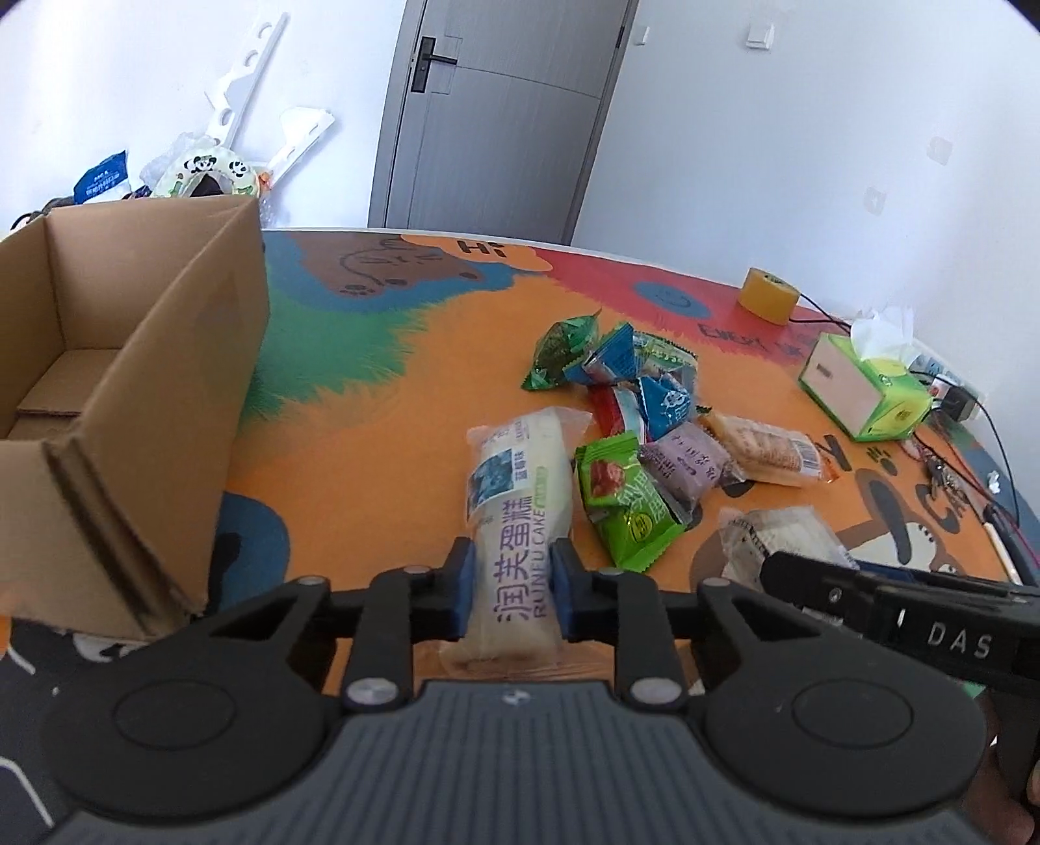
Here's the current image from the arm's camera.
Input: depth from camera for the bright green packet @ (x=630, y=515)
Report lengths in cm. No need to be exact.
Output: It's 21 centimetres away.
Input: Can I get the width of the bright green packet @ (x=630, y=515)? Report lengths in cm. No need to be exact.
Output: 3 centimetres or so.
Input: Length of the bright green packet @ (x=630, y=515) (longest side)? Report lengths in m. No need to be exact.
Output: 0.06 metres end to end.
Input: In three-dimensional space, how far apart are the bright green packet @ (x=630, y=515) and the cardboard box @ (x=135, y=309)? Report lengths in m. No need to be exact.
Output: Straight line: 0.30 metres.
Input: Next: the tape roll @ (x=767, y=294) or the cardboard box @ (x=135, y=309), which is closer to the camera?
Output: That would be the cardboard box.
